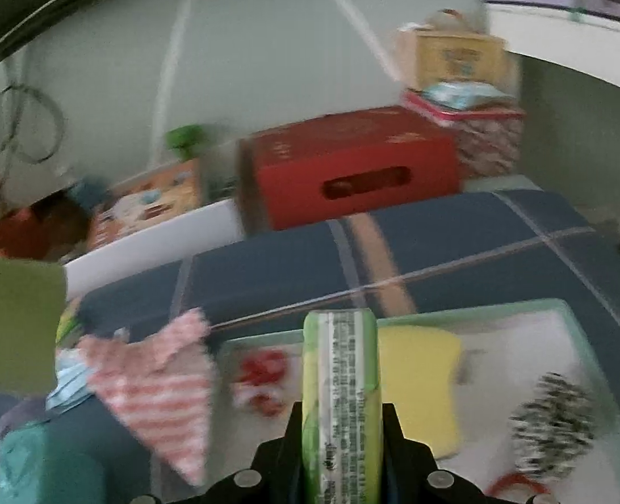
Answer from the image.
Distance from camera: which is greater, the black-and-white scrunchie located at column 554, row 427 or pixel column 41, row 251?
Pixel column 41, row 251.
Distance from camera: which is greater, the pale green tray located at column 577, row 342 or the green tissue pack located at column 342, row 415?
The pale green tray.
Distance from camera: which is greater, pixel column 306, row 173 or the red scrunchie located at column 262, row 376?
Pixel column 306, row 173.
